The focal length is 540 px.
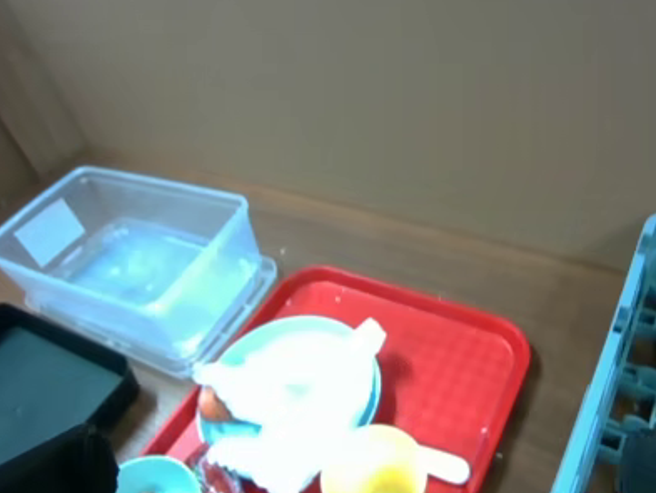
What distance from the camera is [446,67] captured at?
529mm

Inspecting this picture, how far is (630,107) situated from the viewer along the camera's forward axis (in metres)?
0.455

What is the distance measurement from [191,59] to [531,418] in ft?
1.979

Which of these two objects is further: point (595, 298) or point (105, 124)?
point (105, 124)

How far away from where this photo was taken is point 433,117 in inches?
22.79

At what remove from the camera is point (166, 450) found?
1.763 feet

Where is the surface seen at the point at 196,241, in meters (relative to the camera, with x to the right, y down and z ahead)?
(-0.180, -0.006, 0.761)

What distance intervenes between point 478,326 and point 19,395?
521 mm

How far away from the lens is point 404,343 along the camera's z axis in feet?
1.850

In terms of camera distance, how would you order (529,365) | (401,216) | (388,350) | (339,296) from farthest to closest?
(401,216) → (339,296) → (388,350) → (529,365)

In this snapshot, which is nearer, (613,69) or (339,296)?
(613,69)

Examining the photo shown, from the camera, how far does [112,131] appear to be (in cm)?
99.0

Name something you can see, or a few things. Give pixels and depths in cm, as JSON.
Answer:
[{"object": "white spoon", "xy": [444, 462], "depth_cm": 45.2}]

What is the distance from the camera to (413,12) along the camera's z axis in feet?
1.675

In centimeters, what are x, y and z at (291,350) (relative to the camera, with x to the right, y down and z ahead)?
(-3.8, 11.2, 58.5)

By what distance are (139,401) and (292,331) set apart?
0.592ft

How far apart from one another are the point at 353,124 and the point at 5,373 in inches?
20.02

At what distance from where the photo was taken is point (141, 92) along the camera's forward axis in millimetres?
854
